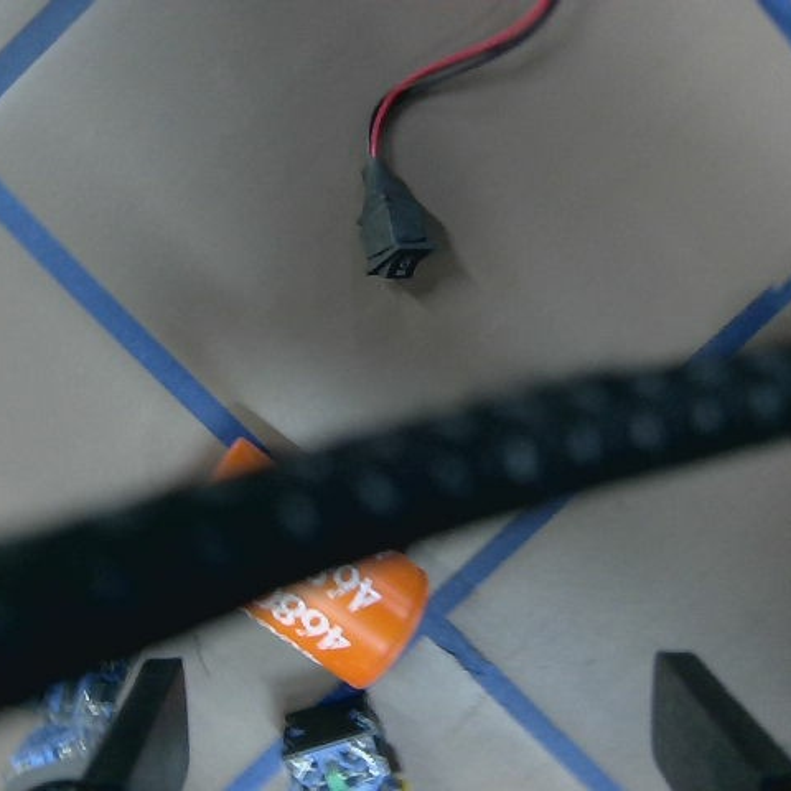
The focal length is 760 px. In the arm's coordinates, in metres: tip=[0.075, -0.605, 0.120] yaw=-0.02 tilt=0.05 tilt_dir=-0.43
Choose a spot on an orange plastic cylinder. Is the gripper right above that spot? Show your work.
Orange plastic cylinder: at (355, 613)
Where the gripper would land: (375, 509)
Error right in the picture ≈ -0.010 m
Error up in the picture ≈ -0.023 m
Picture right, in the arm's axes = (cos(yaw), sin(yaw)) = (cos(-0.02), sin(-0.02)) = (1.000, -0.020)
Picture up, in the arm's axes = (-sin(yaw), cos(yaw)) = (0.020, 1.000)
Move = error right × picture right + error up × picture up = -0.010 × (1.000, -0.020) + (-0.023) × (0.020, 1.000) = (-0.010, -0.023) m
Goal = tip + move = (0.075, -0.605) + (-0.010, -0.023) = (0.065, -0.628) m
Distance to move = √((-0.010)² + (-0.023)²) = 0.025 m
Lined up (within 0.02 m)? 0.025 ≥ 0.02, so no
